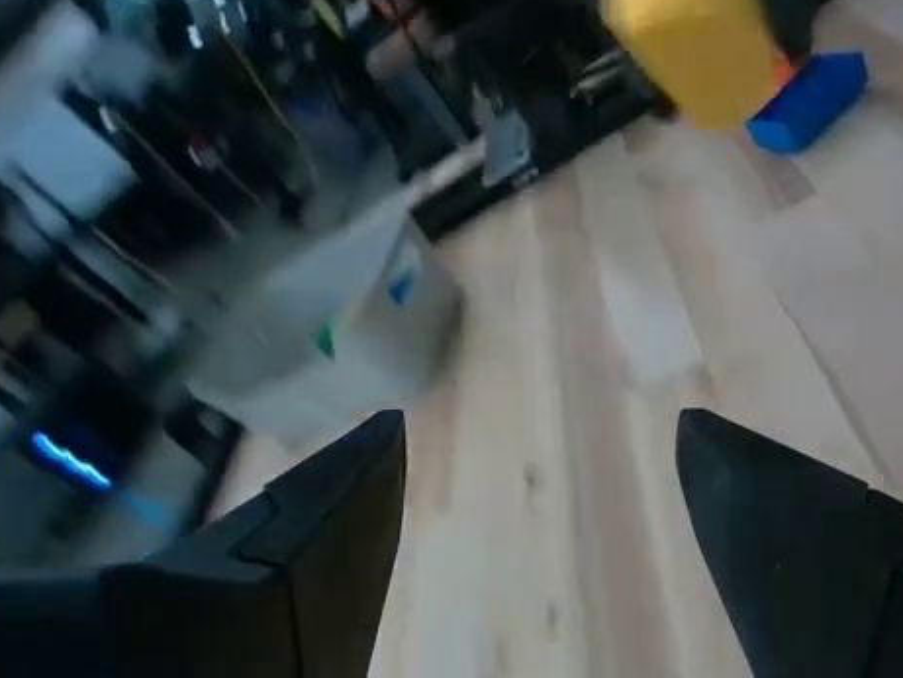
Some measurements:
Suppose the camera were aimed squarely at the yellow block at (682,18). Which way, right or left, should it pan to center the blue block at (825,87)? right
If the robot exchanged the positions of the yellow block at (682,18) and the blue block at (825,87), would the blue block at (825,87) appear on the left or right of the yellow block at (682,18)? left
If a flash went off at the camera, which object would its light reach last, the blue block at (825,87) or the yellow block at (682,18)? the blue block
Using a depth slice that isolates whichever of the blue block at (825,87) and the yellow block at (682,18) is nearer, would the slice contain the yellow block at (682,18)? yes
